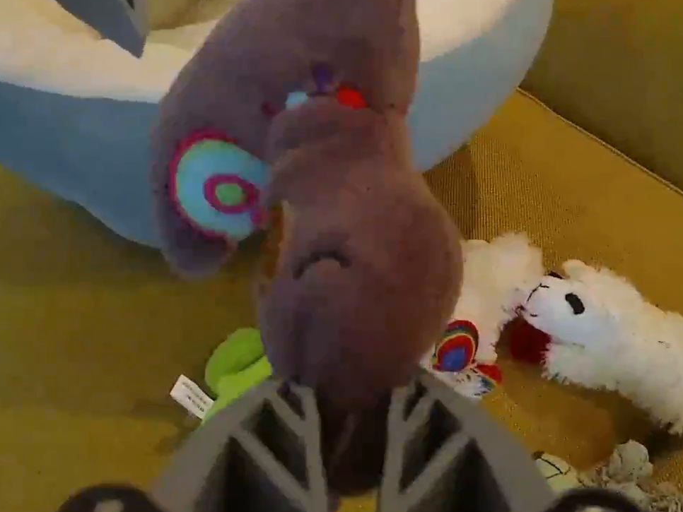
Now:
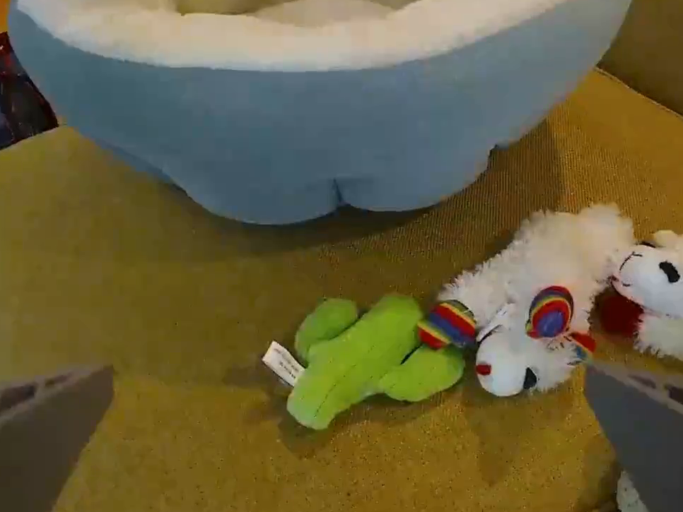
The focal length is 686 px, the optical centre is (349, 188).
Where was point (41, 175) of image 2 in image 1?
out of view
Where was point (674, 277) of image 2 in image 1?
[579, 309]
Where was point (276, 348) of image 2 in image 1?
[183, 381]
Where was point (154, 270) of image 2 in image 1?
[63, 296]
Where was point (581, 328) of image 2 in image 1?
[487, 360]
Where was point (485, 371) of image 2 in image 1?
hidden
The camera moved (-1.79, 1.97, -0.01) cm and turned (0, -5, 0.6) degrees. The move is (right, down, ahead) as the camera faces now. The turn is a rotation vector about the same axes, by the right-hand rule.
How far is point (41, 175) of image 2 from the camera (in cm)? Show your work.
Same point in image 1: out of view, so can't triangulate
Estimated depth ≈ 61.1 cm
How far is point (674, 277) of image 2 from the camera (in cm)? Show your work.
Same point in image 1: (579, 309)
Lens distortion: too large to triangulate
Estimated depth ≈ 40.7 cm
